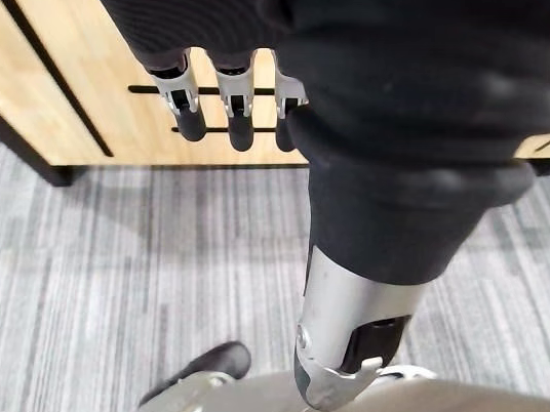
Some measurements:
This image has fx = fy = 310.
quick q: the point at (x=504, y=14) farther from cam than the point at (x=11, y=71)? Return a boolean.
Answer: false
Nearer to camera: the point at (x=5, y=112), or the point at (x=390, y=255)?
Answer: Looks like the point at (x=390, y=255).
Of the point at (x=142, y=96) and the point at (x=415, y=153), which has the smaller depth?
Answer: Pretty sure it's the point at (x=415, y=153).
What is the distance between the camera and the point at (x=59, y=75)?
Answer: 39.6cm from the camera.
